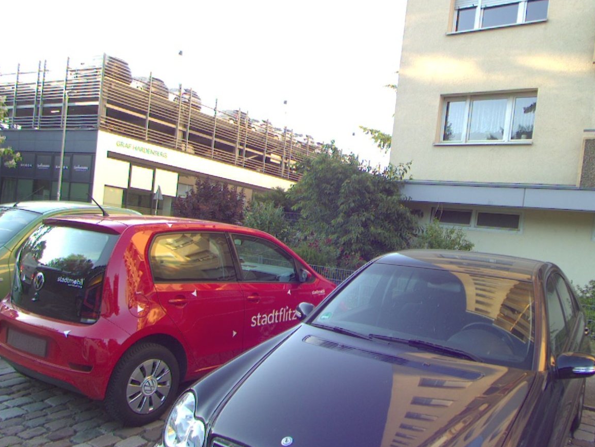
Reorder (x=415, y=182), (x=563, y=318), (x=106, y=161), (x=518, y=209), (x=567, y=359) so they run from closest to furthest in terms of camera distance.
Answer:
(x=567, y=359) < (x=563, y=318) < (x=518, y=209) < (x=415, y=182) < (x=106, y=161)

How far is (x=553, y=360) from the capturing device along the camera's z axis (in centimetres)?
253

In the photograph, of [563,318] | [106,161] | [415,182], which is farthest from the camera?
[106,161]

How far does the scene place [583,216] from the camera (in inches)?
431

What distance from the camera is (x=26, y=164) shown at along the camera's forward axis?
32229mm

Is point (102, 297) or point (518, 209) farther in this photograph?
point (518, 209)

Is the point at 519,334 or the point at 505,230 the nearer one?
the point at 519,334

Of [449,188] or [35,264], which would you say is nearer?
[35,264]

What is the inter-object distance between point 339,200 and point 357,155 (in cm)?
115

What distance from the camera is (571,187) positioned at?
34.7ft

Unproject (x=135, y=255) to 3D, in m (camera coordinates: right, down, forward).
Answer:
(-1.17, 0.23, 3.75)

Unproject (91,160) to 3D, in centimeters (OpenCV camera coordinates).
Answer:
(-1125, -325, 2900)

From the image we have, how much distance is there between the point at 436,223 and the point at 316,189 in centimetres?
327

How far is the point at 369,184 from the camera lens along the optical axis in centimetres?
1222

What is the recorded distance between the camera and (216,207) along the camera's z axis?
13732mm

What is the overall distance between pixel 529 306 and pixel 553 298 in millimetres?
346

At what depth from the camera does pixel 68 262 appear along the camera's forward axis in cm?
458

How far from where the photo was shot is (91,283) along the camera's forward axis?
3.60m

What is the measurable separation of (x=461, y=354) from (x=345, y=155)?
9401 mm

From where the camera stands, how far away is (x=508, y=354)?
8.67 ft

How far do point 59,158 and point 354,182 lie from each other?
77.5ft

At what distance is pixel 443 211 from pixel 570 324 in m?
10.1

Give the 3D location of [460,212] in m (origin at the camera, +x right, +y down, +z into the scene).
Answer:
(4.23, -0.26, 12.91)
